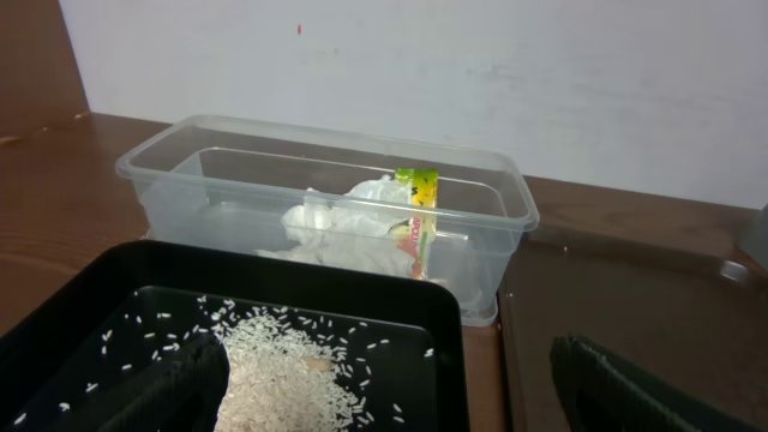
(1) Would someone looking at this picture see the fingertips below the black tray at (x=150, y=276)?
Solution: yes
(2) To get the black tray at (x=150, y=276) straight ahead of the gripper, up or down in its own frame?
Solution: down
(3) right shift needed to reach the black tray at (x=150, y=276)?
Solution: no
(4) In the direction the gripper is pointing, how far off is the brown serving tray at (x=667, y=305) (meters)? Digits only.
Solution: 0.232
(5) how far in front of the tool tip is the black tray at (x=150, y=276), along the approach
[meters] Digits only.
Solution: 0.194
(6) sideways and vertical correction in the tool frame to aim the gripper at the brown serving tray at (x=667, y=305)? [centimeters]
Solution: right 27.5, then down 17.3
